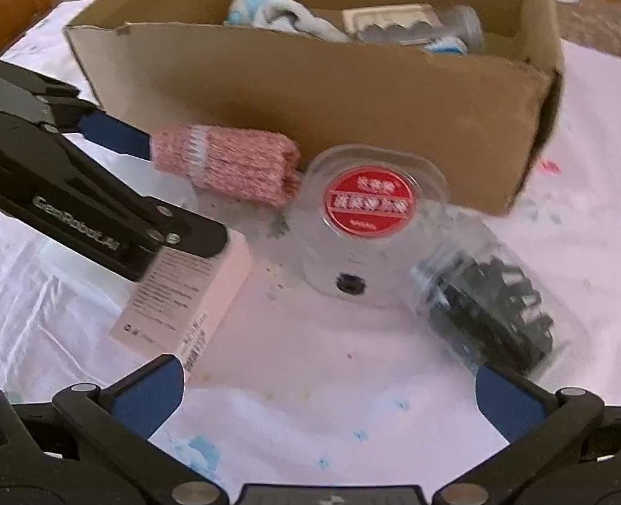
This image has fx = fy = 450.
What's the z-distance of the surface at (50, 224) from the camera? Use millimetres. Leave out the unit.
137

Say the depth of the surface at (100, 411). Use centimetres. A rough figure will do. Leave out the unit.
8

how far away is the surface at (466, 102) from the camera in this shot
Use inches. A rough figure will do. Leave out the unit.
8

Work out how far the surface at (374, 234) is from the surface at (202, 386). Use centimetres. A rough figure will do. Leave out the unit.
11

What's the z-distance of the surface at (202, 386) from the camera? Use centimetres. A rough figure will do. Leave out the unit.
22

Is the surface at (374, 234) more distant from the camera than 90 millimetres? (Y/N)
Y

